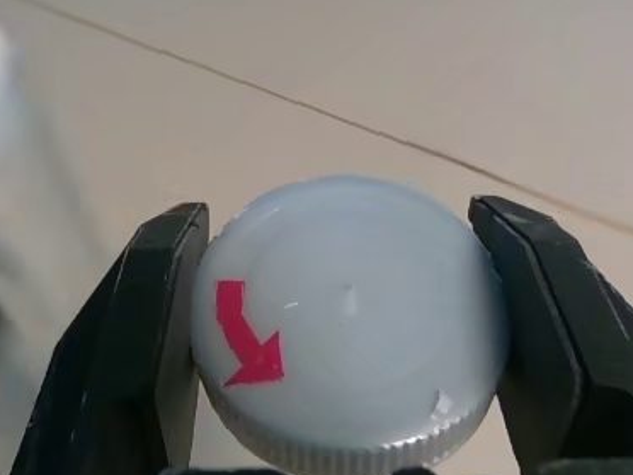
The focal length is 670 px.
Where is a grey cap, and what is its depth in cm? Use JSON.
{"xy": [347, 320], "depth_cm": 9.7}
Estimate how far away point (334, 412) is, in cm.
9.1
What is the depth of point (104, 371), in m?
0.079
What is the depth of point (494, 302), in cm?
10.4
